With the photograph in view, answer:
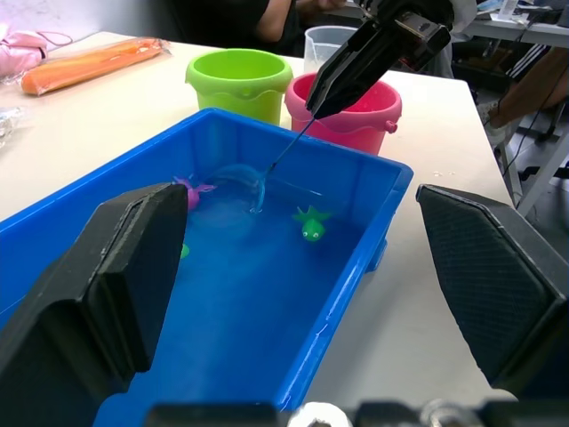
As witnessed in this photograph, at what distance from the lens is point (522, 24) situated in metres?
0.97

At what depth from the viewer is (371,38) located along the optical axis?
23.2cm

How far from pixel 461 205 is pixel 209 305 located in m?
0.19

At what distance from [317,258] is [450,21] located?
0.599 feet

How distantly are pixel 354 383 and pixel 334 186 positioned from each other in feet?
0.47

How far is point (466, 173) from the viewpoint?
1.297 feet

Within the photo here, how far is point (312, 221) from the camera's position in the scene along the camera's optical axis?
0.29 meters

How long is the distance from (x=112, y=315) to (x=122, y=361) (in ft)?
0.04

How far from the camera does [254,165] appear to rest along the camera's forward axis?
1.020 ft

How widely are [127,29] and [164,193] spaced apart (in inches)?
37.13

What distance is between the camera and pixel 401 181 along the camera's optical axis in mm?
234

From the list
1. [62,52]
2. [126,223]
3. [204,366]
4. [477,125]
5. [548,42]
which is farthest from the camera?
[548,42]

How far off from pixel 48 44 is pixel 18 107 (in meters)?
0.26

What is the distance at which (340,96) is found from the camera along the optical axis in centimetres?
25.4

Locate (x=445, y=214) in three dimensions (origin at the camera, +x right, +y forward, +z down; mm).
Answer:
(40, 85, 1)

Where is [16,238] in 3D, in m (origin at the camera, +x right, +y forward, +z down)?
(-0.154, 0.199, 0.015)

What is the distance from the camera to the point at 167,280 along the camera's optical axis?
79 millimetres

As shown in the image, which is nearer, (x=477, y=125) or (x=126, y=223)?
(x=126, y=223)

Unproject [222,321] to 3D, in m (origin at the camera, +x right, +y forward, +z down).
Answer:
(-0.039, 0.221, 0.069)

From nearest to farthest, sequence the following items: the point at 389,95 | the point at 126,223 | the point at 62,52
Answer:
the point at 126,223 < the point at 389,95 < the point at 62,52

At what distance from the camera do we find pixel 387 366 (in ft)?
0.69

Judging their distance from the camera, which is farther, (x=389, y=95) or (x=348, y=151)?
(x=389, y=95)

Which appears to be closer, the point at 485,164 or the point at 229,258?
the point at 229,258
